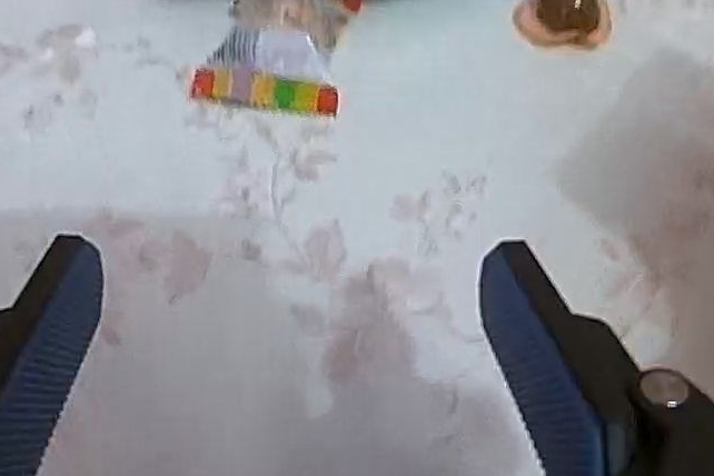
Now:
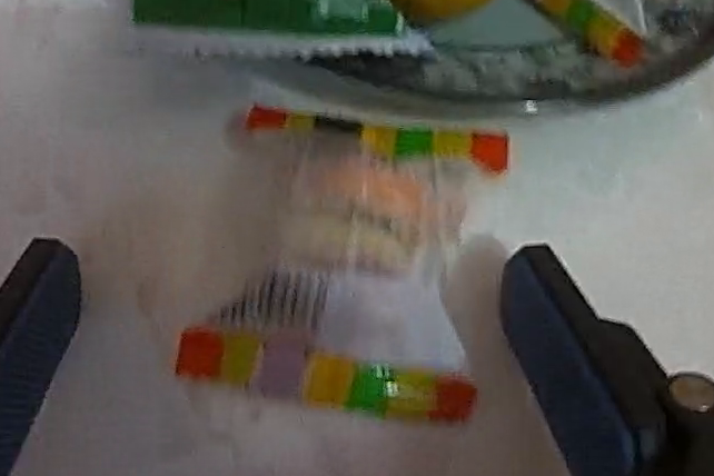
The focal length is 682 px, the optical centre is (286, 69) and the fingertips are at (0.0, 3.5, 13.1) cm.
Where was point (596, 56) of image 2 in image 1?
out of view
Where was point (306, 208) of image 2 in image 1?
[250, 12]
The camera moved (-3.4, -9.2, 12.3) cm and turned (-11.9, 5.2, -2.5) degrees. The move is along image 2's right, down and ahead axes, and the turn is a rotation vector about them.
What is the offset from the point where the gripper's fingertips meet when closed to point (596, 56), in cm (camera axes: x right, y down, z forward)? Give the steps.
Match in image 1: out of view, so can't triangulate
Depth ≈ 13.6 cm
Right of the camera ≈ 6.7 cm
Down from the camera ≈ -0.3 cm
From the fingertips = (right, down, depth) − fingertips = (6.7, -0.3, 13.6) − (0.0, 3.5, 13.1) = (6.7, -3.8, 0.5) cm
If I closed now, would that point be between the fingertips? no
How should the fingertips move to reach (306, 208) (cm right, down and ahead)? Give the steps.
Match in image 1: (250, 12)
Lens distortion: small
Without the rotation = (250, 12) rotated by (11.9, -5.2, 2.5) degrees = (190, -140)
Disparity in y = -140 − 208 = -348 px
Pixels from centre = -140 − 69 = -209 px
Depth = (focal length × move down − pixels from centre × move ahead) ÷ disparity = (682 × (-9.2) − (-209) × 12.3) ÷ (-348) = (-6274.4 − (-2570.7)) ÷ (-348) = -3703.7 ÷ (-348) = 10.6 cm
Right of the camera = (x − centre x) × depth ÷ focal length = (306 − 286) × 10.6 ÷ 682 = 0.3 cm
Down from the camera = (y − centre y) × depth ÷ focal length = (208 − 69) × 10.6 ÷ 682 = 2.2 cm
From the fingertips = (right, down, depth) − fingertips = (0.3, 2.2, 10.6) − (0.0, 3.5, 13.1) = (0.3, -1.3, -2.5) cm
If I closed now, would that point be between the fingertips? no
